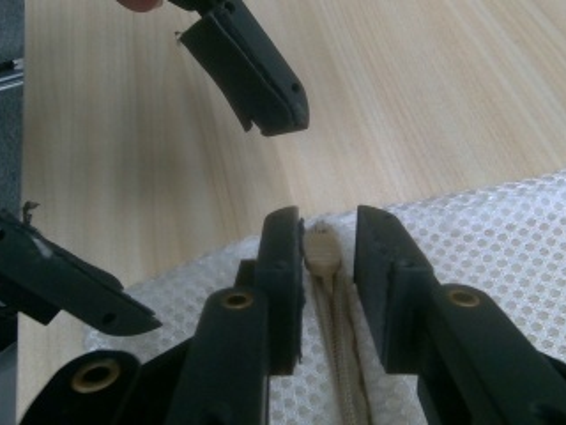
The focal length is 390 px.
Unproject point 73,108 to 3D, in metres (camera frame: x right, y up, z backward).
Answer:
(-0.089, 0.044, -0.165)

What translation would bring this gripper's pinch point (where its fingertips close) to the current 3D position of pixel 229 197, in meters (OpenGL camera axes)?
(-0.031, 0.012, -0.028)

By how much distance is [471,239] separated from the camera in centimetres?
12.2

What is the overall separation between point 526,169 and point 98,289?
5.29 inches

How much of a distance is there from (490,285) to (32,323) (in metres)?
0.146

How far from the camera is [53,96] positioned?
16.9 cm

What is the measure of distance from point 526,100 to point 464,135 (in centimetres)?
2.8

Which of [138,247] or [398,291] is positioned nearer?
[398,291]

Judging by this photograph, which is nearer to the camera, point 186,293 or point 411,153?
point 186,293

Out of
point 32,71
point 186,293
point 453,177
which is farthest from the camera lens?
point 32,71

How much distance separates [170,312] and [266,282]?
4.9 cm

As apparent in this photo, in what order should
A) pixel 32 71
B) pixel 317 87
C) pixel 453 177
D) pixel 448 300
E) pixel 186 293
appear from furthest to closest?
pixel 32 71
pixel 317 87
pixel 453 177
pixel 186 293
pixel 448 300

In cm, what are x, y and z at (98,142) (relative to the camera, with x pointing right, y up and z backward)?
(-7.4, 2.8, -15.6)

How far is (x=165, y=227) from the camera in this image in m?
0.139

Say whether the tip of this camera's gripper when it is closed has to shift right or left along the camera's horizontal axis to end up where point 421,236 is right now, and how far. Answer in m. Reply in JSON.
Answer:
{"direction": "right", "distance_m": 0.034}

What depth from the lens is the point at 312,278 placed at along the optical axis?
10.1cm

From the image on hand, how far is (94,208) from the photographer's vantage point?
146 millimetres

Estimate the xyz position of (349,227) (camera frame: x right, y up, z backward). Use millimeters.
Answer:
(21, -5, -122)

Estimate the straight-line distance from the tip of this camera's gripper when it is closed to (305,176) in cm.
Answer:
3.3

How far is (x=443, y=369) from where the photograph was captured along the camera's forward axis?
0.061m

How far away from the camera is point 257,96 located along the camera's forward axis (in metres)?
0.115

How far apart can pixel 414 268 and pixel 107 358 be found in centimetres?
5.3

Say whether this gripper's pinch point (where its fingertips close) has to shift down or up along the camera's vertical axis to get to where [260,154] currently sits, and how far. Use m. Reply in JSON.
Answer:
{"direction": "up", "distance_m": 0.028}

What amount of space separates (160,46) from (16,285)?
0.129m

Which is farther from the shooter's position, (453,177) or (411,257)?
(453,177)

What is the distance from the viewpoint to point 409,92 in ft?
0.478

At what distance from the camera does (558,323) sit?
108 mm
